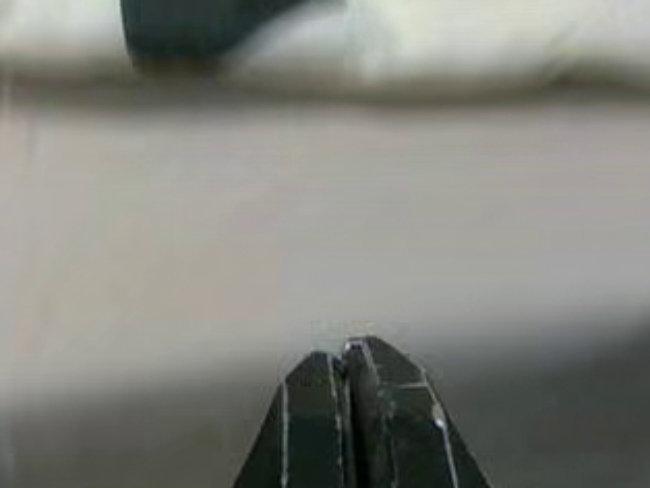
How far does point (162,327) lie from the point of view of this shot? 241 mm.
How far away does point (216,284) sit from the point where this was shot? 244 mm.
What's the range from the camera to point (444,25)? 249 mm.
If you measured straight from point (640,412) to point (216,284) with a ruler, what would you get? 136 mm.
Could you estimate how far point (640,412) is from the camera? 264 mm.
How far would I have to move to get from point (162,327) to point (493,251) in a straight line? 96 mm.
